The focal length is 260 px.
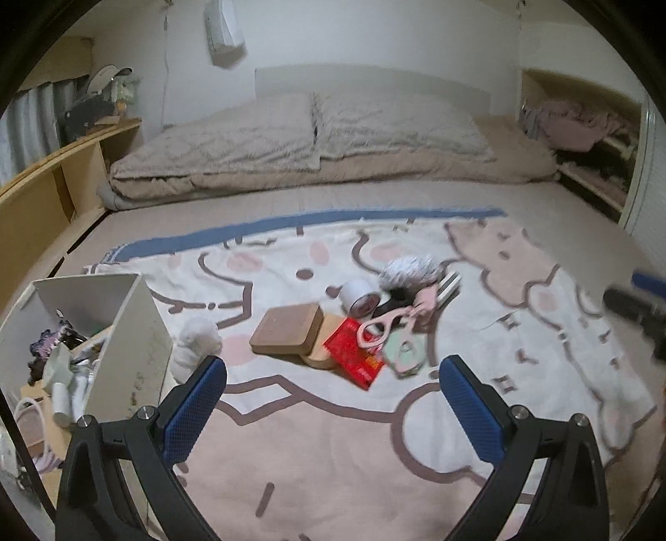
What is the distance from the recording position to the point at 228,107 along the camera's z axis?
0.816m

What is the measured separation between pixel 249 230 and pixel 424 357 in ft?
1.190

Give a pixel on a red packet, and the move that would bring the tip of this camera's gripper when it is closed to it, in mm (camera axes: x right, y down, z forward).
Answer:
[354,354], offset (24, 34, 116)

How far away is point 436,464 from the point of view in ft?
0.547

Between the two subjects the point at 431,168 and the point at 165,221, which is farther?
the point at 431,168

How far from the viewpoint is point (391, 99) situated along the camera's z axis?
737 millimetres

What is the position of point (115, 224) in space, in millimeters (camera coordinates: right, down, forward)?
(-660, -186, 560)

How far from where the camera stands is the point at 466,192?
649 millimetres

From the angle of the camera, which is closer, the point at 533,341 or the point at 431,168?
the point at 533,341

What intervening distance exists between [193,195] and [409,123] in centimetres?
73.1

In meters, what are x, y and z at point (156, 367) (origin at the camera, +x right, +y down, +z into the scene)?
(-0.193, 0.091, 0.226)

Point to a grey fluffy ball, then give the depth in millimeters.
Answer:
[410,271], 300 millimeters

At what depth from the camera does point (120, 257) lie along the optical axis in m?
0.401

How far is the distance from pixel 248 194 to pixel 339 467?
0.686m

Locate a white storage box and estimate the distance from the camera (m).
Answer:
(125, 333), 0.175 m

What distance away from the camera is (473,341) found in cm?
26.8

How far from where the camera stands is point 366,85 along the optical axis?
0.830m

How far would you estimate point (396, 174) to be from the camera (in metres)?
0.716

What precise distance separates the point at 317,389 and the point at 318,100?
92.8 cm

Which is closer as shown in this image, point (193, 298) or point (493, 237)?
point (193, 298)
